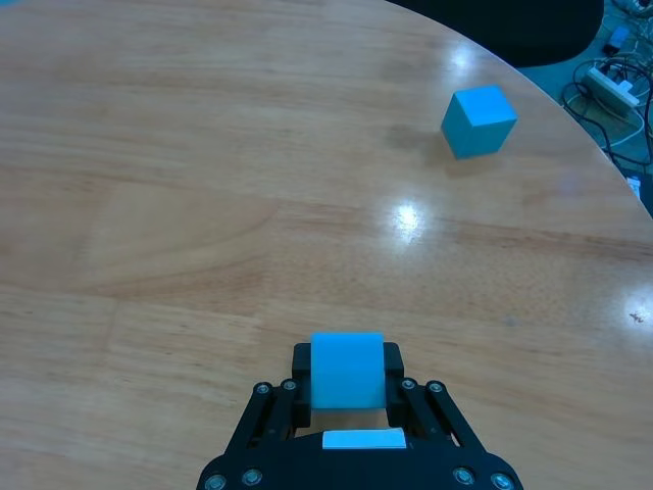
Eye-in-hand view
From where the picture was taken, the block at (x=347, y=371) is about 15.8 cm away.
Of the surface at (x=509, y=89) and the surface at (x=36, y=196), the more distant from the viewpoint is the surface at (x=509, y=89).
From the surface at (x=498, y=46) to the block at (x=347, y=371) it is 92.4 cm.
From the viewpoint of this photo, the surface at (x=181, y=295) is 21.9 cm away.
